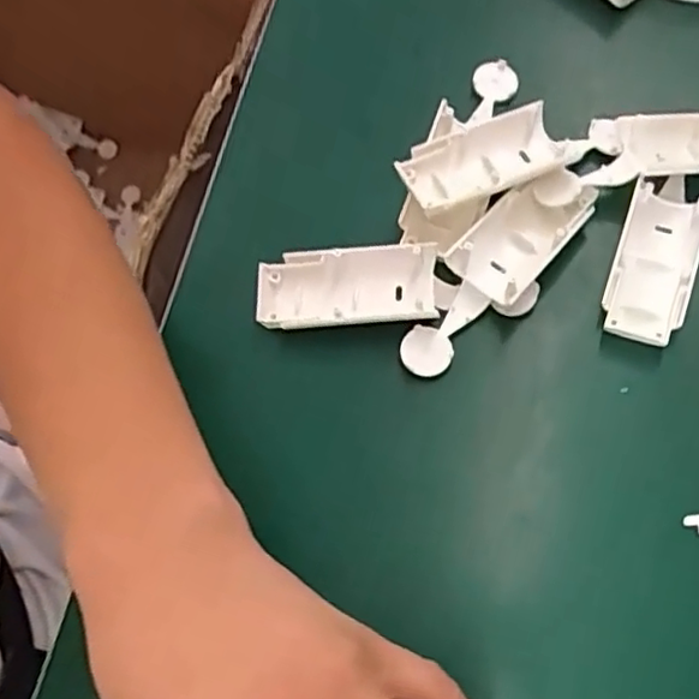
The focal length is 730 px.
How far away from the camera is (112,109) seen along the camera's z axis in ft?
2.741

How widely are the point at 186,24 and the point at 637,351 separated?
0.557 m

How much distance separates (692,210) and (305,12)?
313 millimetres

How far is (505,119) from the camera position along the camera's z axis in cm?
37.9

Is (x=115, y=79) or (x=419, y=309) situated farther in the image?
(x=115, y=79)

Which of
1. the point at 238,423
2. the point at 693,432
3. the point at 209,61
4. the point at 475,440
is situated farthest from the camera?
the point at 209,61

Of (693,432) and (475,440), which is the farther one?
(475,440)

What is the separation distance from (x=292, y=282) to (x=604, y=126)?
0.606 ft

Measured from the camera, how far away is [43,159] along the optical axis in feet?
1.120

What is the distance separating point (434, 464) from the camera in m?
0.359

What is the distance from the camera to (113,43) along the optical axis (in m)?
0.787

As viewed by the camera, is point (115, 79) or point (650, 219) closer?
point (650, 219)

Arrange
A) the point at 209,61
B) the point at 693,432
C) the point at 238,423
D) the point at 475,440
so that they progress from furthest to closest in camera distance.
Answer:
the point at 209,61, the point at 238,423, the point at 475,440, the point at 693,432

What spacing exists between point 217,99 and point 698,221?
13.45 inches

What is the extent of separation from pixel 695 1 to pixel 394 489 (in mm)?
339

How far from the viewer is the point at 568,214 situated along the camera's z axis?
0.375 metres

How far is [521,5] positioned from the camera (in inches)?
18.26

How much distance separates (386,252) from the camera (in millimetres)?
368

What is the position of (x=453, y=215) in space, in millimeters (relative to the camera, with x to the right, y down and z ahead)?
(53, -64, 367)

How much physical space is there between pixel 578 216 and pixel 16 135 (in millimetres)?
246

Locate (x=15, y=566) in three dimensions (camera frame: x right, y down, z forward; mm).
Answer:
(-163, 110, 386)

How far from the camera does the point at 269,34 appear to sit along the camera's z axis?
0.559m

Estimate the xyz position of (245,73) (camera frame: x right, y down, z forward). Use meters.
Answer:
(-0.066, -0.187, 0.567)
